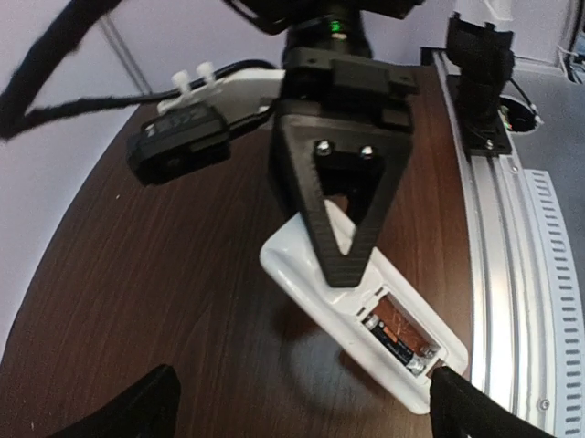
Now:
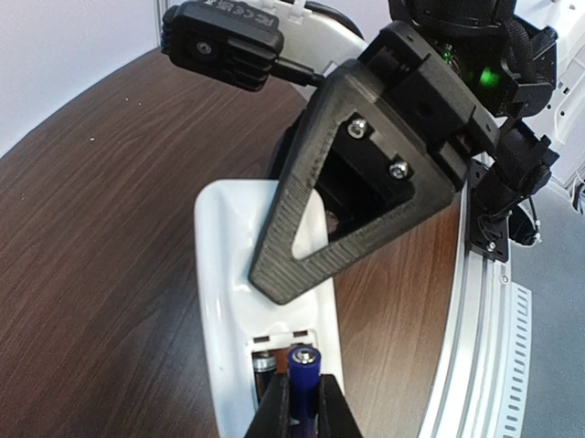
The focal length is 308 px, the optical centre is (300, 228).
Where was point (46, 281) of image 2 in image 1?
[116, 317]
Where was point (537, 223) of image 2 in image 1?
[532, 107]
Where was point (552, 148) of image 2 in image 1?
[500, 29]
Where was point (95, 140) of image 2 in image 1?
[121, 196]
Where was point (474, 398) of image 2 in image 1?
[519, 288]
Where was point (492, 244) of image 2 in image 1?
[489, 141]
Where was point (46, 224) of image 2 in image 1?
[103, 275]
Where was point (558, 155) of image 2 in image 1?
[511, 33]
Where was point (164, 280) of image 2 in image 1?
[209, 277]
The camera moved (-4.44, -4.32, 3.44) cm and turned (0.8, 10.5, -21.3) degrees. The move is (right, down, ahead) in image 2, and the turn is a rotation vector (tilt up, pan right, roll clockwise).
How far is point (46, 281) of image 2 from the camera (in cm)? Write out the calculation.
Same point in image 1: (116, 317)
Lens distortion: too large to triangulate
Estimated depth ~ 25.5 cm
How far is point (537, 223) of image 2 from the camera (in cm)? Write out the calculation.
Same point in image 1: (532, 107)
Lens distortion: too large to triangulate
Estimated depth ~ 39.5 cm
